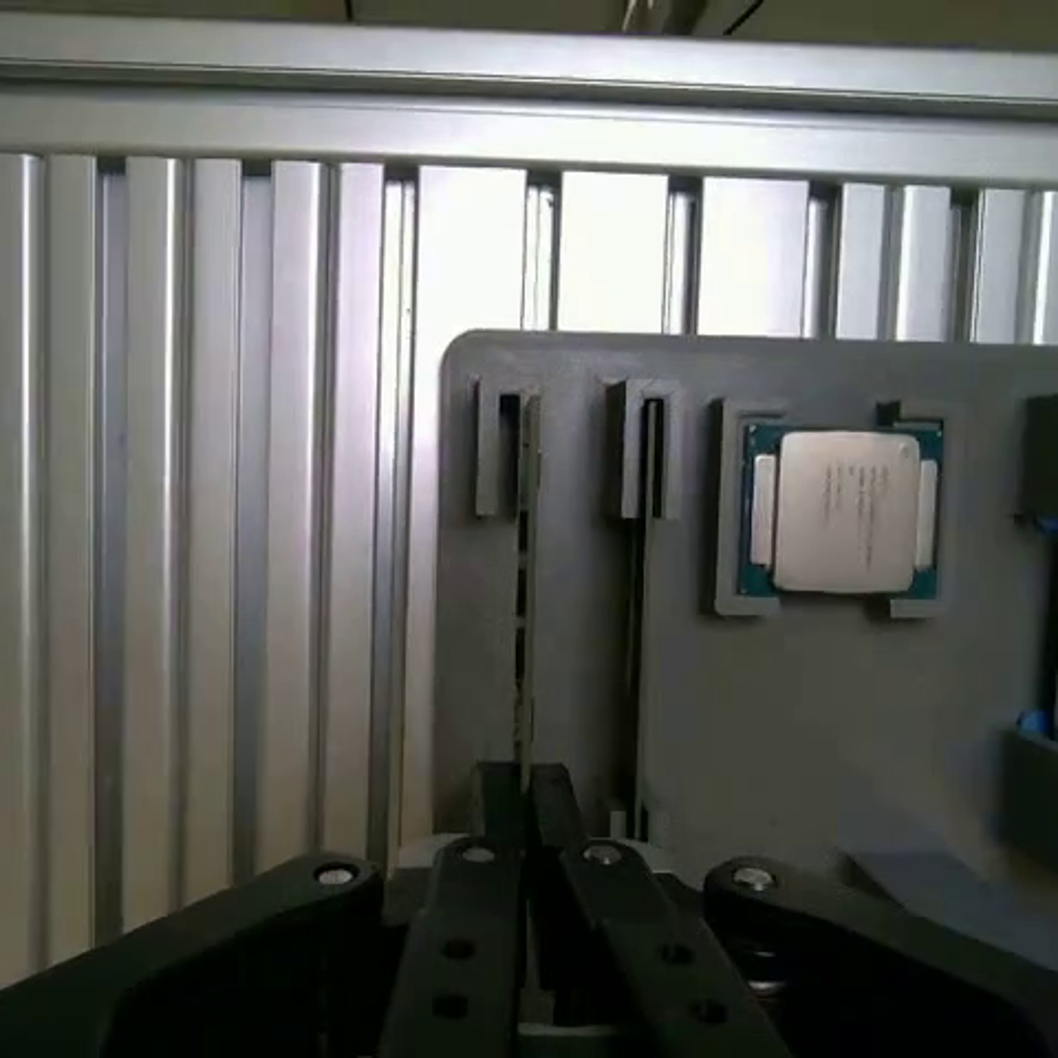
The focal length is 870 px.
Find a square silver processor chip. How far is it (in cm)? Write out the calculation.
Pixel: (849, 483)
Endpoints: (844, 590), (849, 432)
Size in pixels = sqrt((849 - 844)^2 + (590 - 432)^2) = 158 px
True size ≈ 4.1 cm
Depth = focal length * true size / size in pixels = 870 * 4.1 / 158 = 22.6 cm
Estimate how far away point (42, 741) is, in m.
0.25
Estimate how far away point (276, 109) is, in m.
0.24
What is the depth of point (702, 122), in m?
0.24
